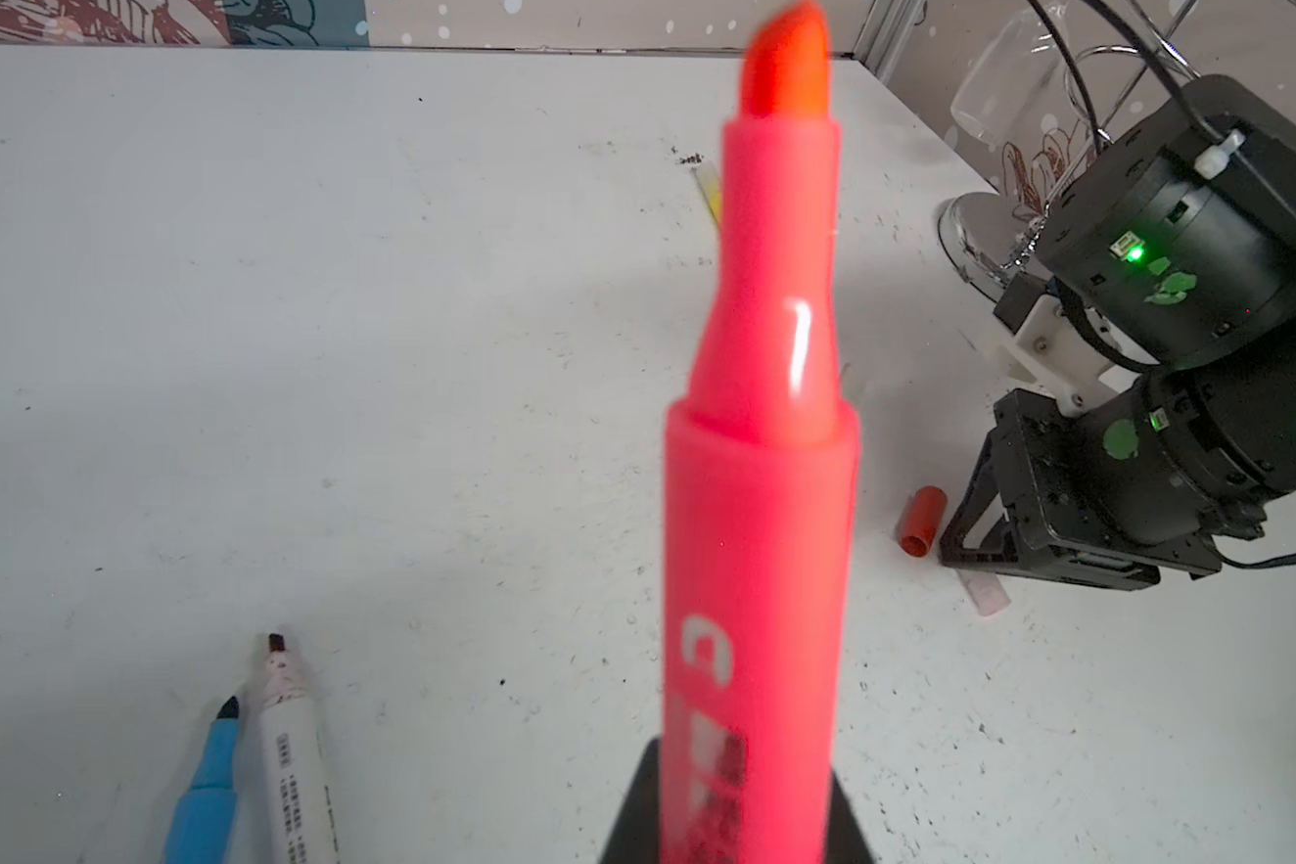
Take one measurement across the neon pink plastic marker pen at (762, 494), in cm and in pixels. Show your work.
Real size: about 1.4 cm
Edges: (666, 493), (854, 496)
Size in the image = sqrt((854 - 666)^2 + (496 - 493)^2) = 188 px
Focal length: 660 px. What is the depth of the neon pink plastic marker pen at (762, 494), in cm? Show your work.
Distance = focal length * real size / size in the image = 660 * 1.4 / 188 = 4.9 cm
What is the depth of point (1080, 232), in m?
0.21
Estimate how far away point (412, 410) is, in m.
0.31
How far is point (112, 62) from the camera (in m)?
0.38
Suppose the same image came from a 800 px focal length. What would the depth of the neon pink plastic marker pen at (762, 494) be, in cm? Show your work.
Distance = focal length * real size / size in the image = 800 * 1.4 / 188 = 6.0 cm
